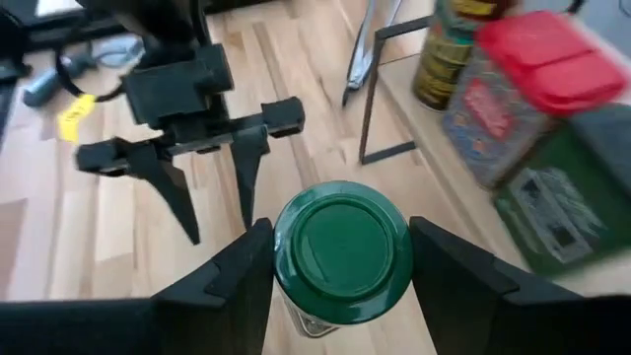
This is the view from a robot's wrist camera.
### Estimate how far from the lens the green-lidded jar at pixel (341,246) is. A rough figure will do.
About 10 centimeters from the camera.

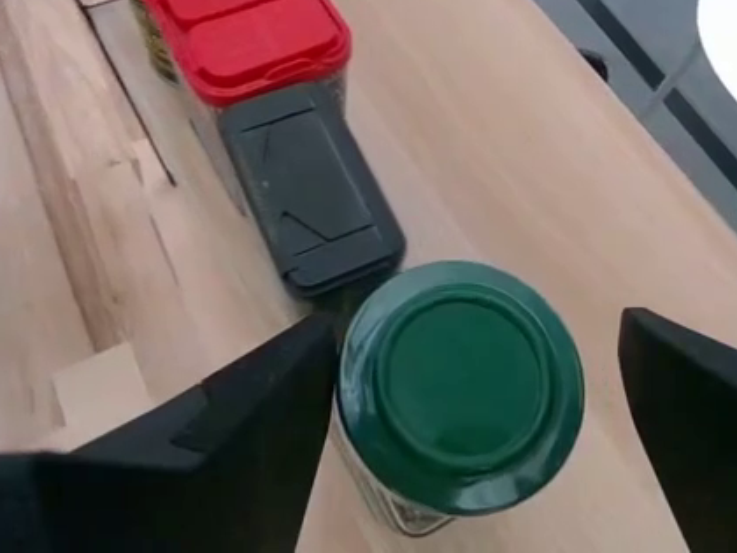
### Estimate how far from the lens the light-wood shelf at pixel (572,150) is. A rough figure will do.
About 26 centimeters from the camera.

